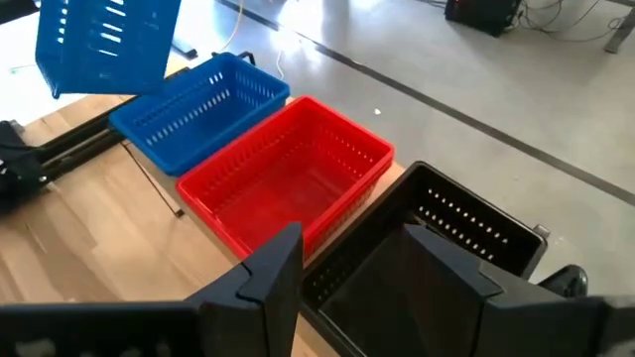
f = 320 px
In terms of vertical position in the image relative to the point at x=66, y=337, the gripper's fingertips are further up.
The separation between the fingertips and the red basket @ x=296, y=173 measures 237 mm.
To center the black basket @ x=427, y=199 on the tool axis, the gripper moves 81 mm right and 60 mm down.
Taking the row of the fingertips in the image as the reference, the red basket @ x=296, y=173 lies above it.
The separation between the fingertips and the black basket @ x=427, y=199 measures 190 mm.
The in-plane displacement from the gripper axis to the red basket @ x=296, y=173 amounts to 40 mm left and 58 mm down.
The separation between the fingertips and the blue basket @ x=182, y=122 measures 359 mm.
